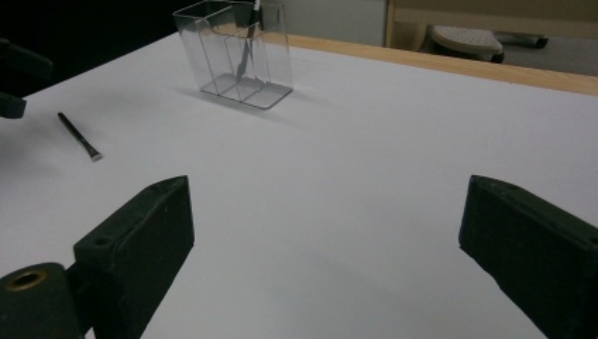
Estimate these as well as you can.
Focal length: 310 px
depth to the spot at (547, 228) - 0.068 m
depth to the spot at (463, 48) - 1.627 m
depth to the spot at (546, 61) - 1.572 m
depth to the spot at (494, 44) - 1.572 m
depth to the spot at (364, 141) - 0.307 m
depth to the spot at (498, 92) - 0.347 m
